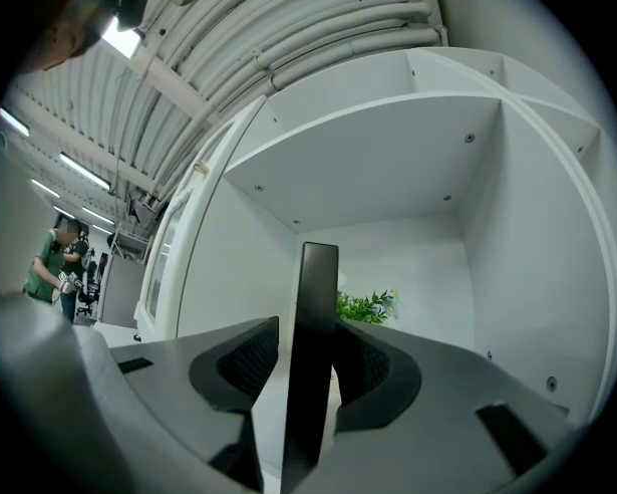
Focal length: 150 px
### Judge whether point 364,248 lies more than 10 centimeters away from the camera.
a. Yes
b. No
a. Yes

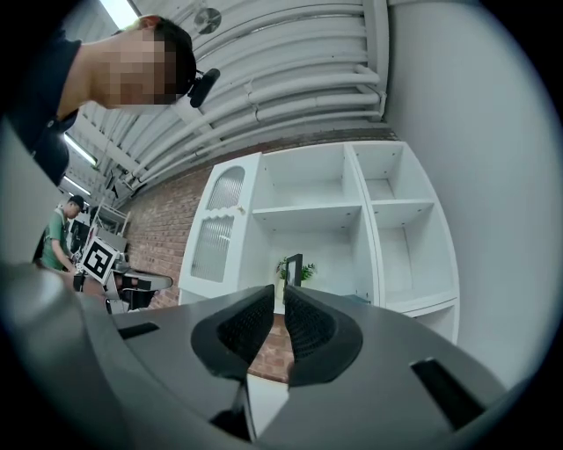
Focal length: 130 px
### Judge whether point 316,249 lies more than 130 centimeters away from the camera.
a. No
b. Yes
a. No

